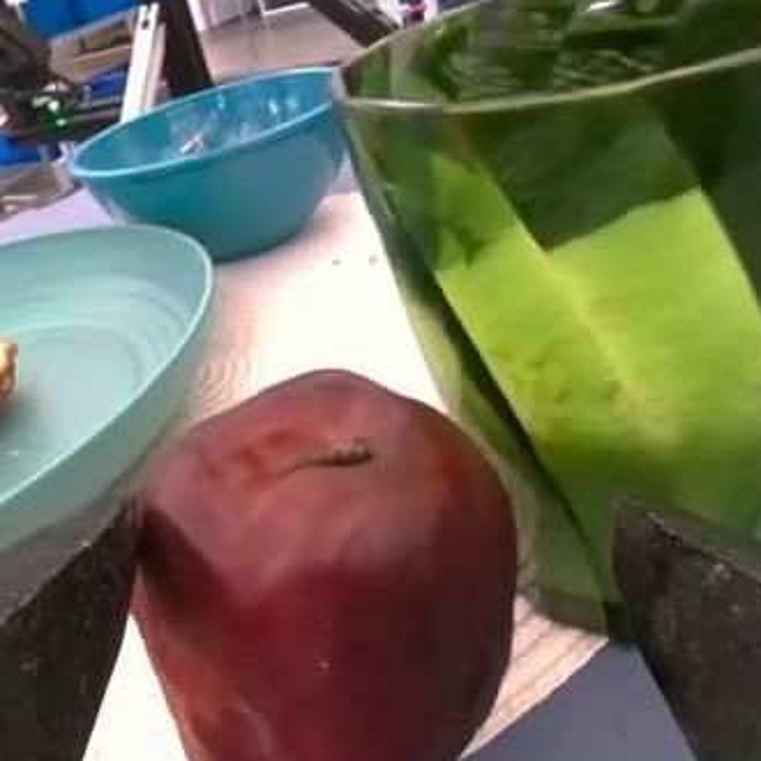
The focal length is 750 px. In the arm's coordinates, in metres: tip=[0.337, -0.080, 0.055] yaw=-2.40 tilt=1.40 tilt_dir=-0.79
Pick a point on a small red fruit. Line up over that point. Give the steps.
Small red fruit: at (330, 584)
Where the gripper would land: (371, 521)
Gap right in the image ≈ -0.006 m
Gap up in the image ≈ -0.015 m
Image right, in the arm's axes = (cos(yaw), sin(yaw)) = (cos(-2.40), sin(-2.40)) = (-0.737, -0.675)
Image up, in the arm's axes = (-sin(yaw), cos(yaw)) = (0.675, -0.737)
Move = gap right × image right + gap up × image up = -0.006 × (-0.737, -0.675) + (-0.015) × (0.675, -0.737) = (-0.006, 0.015) m
New position = tip + move = (0.337, -0.080) + (-0.006, 0.015) = (0.331, -0.065) m
Length of the move = √((-0.006)² + 0.015²) = 0.016 m
Lined up before the move (within 0.02 m)? 0.016 < 0.02, so yes
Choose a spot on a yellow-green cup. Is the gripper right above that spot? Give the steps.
Yellow-green cup: at (642, 277)
Where the gripper would land: (371, 521)
Gap right in the image ≈ 0.043 m
Gap up in the image ≈ 0.010 m
Image right, in the arm's axes = (cos(yaw), sin(yaw)) = (cos(-2.40), sin(-2.40)) = (-0.737, -0.675)
Image up, in the arm's axes = (-sin(yaw), cos(yaw)) = (0.675, -0.737)
Move = gap right × image right + gap up × image up = 0.043 × (-0.737, -0.675) + 0.010 × (0.675, -0.737) = (-0.025, -0.036) m
New position = tip + move = (0.337, -0.080) + (-0.025, -0.036) = (0.312, -0.116) m
Length of the move = √((-0.025)² + (-0.036)²) = 0.044 m
Lined up (within 0.02 m)? 0.044 ≥ 0.02, so no
